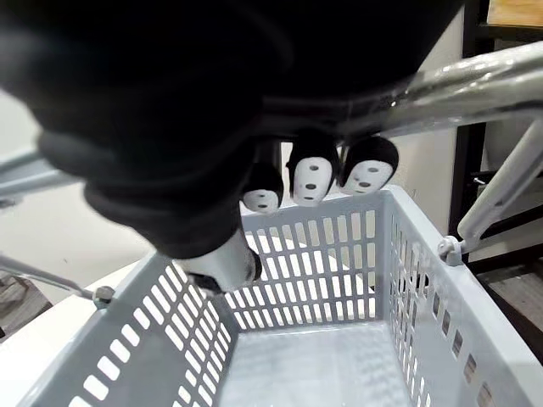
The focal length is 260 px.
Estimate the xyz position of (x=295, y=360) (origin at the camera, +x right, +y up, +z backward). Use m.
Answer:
(0.037, -0.175, -0.304)

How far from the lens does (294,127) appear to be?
2.73 inches

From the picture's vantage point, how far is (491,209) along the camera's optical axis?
11.5cm

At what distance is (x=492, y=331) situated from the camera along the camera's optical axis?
0.312ft

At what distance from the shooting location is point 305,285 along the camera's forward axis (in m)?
0.299

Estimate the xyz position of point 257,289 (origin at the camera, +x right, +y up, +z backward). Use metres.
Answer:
(-0.009, -0.097, -0.325)

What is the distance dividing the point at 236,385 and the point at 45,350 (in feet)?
1.258

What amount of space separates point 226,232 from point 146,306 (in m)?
0.179

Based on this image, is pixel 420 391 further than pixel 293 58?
Yes

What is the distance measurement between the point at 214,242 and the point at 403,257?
179 millimetres

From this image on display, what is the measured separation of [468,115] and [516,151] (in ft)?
0.116

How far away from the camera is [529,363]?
8.3cm

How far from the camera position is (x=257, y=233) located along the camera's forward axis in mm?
291

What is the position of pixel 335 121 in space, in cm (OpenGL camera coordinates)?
(1.9, 2.4, -6.8)

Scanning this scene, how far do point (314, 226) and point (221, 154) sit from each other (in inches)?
9.73

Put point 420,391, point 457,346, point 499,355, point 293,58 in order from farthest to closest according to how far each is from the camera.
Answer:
point 420,391, point 457,346, point 499,355, point 293,58

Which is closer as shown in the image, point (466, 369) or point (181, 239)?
point (181, 239)

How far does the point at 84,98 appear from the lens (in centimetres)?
4.7

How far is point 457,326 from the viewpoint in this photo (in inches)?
4.69

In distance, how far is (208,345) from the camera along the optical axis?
28.1 centimetres

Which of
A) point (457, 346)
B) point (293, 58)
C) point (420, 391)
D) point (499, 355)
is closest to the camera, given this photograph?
point (293, 58)

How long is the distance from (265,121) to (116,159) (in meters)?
0.037
